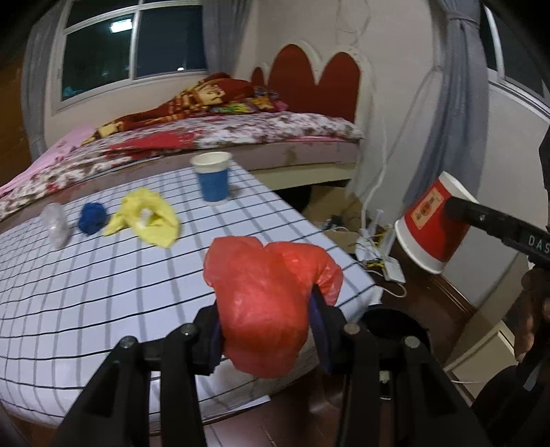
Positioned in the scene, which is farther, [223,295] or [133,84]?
[133,84]

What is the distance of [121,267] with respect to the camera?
0.766 ft

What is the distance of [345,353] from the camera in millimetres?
65

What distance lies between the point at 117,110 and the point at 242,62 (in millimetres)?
1288

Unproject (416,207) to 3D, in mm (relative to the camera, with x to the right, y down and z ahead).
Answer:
(146, -27, 169)

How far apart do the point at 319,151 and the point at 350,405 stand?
0.894 m

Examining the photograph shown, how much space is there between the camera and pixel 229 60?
4.846 ft

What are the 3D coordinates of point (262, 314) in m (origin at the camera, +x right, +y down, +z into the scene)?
(-0.002, 0.032, 0.080)

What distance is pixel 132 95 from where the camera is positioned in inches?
50.71

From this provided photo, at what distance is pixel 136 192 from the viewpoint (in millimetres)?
302

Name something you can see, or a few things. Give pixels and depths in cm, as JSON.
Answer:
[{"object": "counter", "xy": [103, 292], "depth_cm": 19.6}]

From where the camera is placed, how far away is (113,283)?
0.211 metres

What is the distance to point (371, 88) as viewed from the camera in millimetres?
757

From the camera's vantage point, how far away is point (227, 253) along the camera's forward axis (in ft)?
0.329

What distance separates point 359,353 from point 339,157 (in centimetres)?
97.1

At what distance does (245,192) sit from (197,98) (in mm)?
1234

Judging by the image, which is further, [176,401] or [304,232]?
[304,232]

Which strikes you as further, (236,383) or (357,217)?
(357,217)
